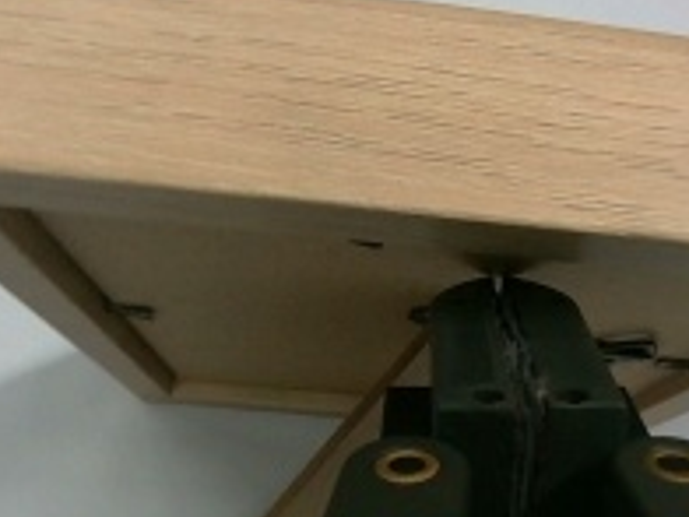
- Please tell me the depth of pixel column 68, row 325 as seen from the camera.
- 119 millimeters
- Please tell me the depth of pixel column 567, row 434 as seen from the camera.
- 68 millimeters
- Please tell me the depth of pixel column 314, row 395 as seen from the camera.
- 183 millimeters
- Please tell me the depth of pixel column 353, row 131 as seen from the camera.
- 74 millimeters
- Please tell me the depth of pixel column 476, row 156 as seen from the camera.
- 73 millimeters
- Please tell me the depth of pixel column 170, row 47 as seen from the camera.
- 76 millimeters
